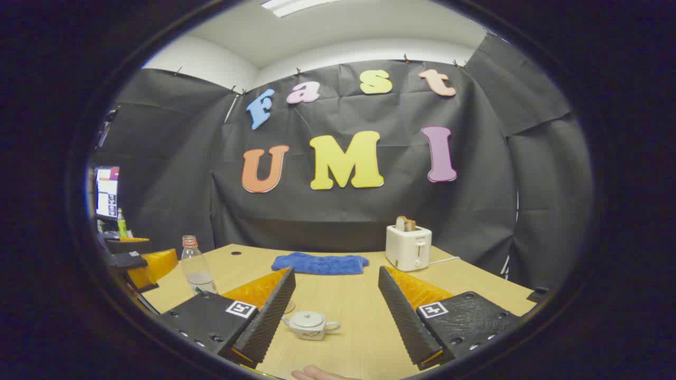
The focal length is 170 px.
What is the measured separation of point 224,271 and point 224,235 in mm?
477

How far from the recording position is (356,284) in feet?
1.56

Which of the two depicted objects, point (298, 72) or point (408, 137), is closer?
point (408, 137)

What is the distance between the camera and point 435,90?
26.34 inches

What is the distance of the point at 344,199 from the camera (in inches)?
31.41

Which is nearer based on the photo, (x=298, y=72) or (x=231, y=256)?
(x=231, y=256)

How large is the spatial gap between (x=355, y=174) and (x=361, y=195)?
4.49 inches

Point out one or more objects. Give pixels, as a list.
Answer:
- bottle [196,266]
- small white teapot [309,324]

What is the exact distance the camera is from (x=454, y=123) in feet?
2.03

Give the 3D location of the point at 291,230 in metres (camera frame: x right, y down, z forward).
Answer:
(-0.241, 0.215, 0.822)

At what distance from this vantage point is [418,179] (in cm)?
70.4

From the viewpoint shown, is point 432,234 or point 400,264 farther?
point 432,234

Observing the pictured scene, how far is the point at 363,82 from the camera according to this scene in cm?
83.4

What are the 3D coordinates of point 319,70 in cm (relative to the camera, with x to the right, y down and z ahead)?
(-14.5, -104.1, 94.7)

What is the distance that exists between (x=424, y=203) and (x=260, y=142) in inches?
39.34

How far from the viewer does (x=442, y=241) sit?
27.63 inches

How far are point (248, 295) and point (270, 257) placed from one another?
70.8 cm

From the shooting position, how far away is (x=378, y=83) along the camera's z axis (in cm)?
80.4
